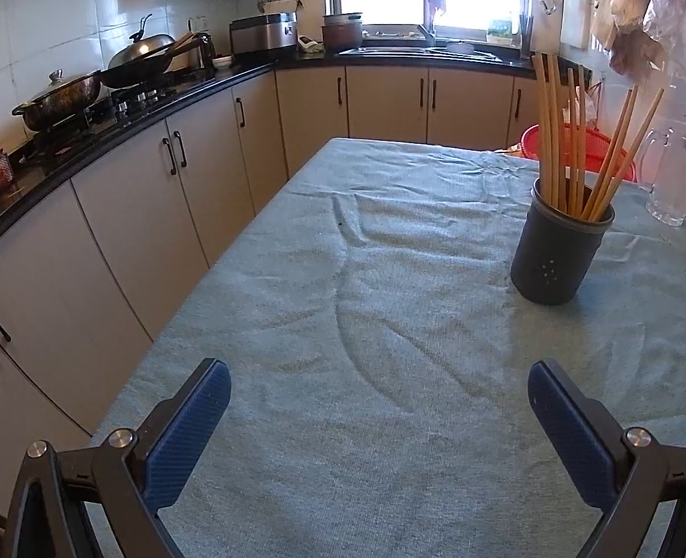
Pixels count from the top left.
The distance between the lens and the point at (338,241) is 38.9cm.
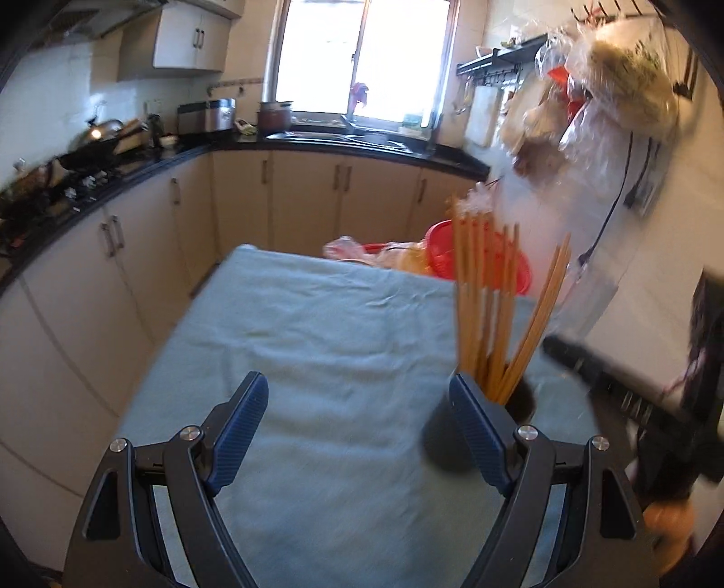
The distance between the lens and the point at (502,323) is 21.7cm.
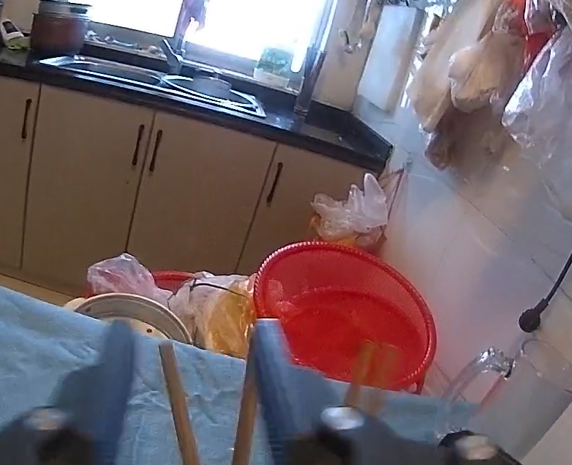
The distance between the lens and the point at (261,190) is 134.0cm.
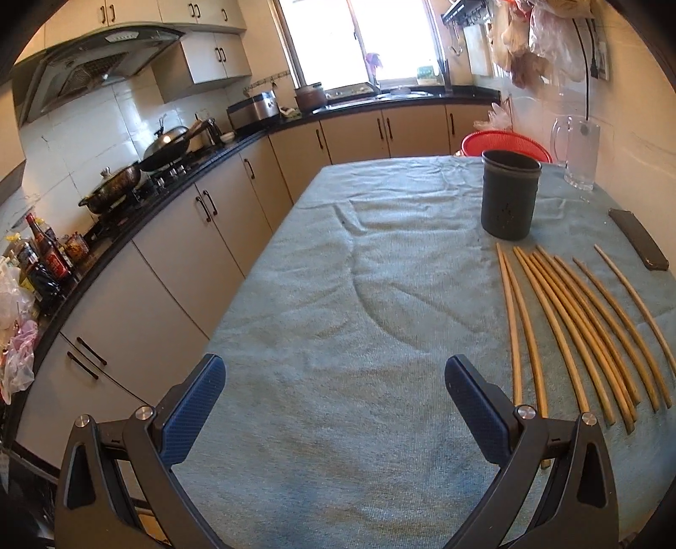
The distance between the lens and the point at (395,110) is 118.3cm.
